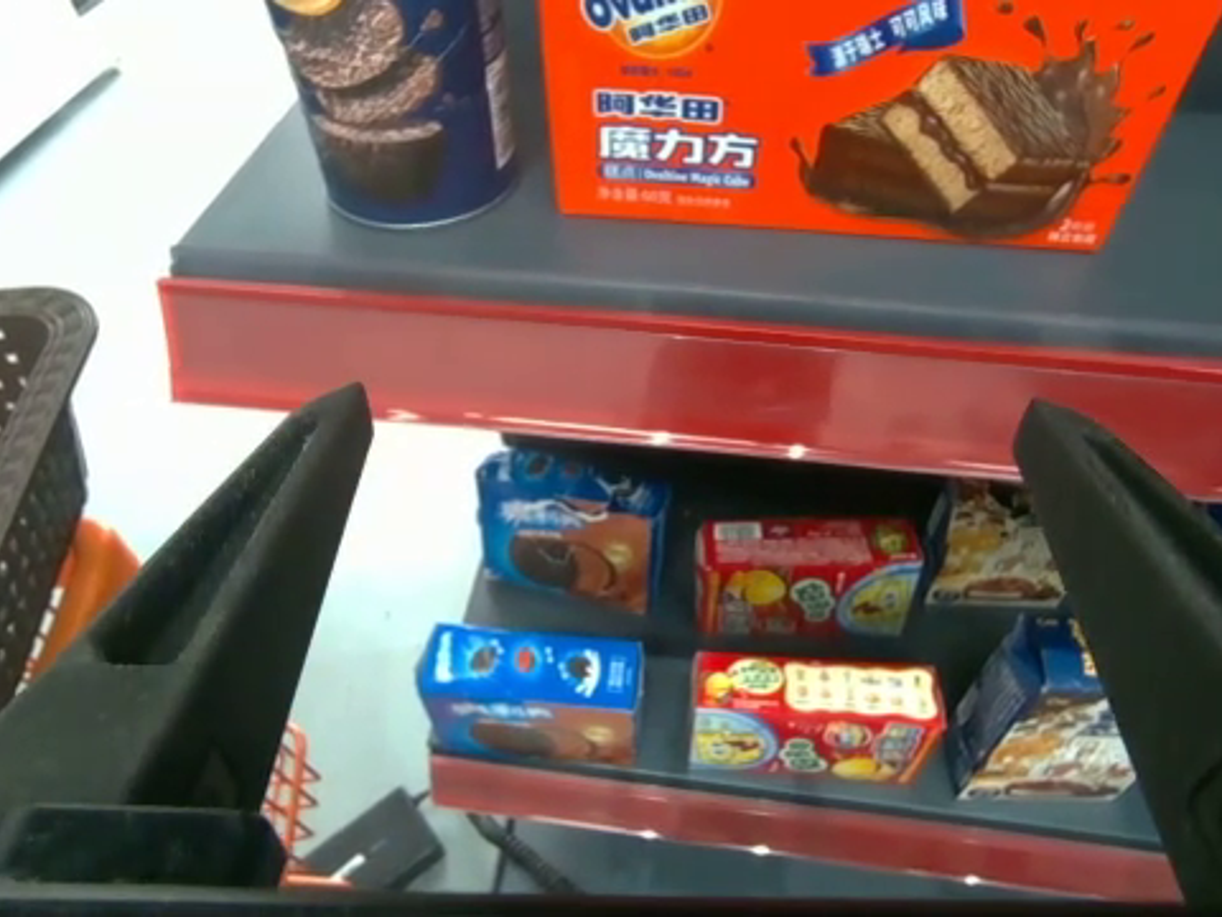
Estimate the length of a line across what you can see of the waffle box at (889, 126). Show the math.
Actual span ≈ 16.8 cm
Opposite edges: (553, 126), (1164, 126)
Span in the image = 1164 - 553 = 611 px
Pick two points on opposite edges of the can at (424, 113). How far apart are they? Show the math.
Actual span ≈ 6.1 cm
Opposite edges: (306, 113), (510, 113)
Span in the image = 510 - 306 = 204 px
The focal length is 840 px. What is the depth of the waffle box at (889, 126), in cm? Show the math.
Depth = focal length * actual span / span in the image = 840 * 16.8 / 611 = 23.1 cm
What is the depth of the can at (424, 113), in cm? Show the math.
Depth = focal length * actual span / span in the image = 840 * 6.1 / 204 = 25.1 cm
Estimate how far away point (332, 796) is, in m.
1.102
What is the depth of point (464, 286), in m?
0.254
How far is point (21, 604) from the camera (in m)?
0.305
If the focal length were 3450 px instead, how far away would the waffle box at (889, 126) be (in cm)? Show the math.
Depth = focal length * actual span / span in the image = 3450 * 16.8 / 611 = 94.9 cm
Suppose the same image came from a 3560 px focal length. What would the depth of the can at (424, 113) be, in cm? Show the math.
Depth = focal length * actual span / span in the image = 3560 * 6.1 / 204 = 106.5 cm
